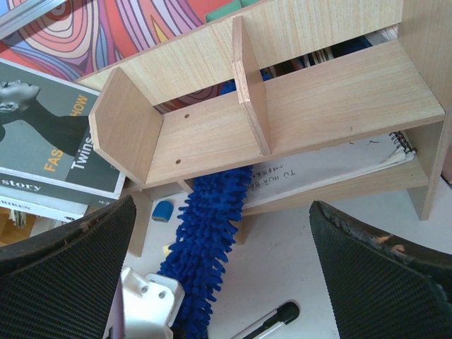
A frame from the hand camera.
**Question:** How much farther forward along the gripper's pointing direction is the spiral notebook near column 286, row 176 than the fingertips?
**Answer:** 199 millimetres more.

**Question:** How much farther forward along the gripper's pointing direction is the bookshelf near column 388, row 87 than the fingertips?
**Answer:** 202 millimetres more.

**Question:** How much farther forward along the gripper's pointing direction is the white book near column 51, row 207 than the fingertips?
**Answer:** 113 millimetres more.

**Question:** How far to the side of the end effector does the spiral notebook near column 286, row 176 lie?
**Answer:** That's 97 millimetres right.

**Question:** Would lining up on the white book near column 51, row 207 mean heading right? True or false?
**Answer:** false

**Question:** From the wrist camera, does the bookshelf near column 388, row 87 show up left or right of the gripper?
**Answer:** Pretty sure it's right.

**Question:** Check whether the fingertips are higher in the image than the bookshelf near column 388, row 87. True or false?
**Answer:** False.

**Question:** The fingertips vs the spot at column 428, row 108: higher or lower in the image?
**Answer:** In the image, the fingertips appear lower than the spot at column 428, row 108.

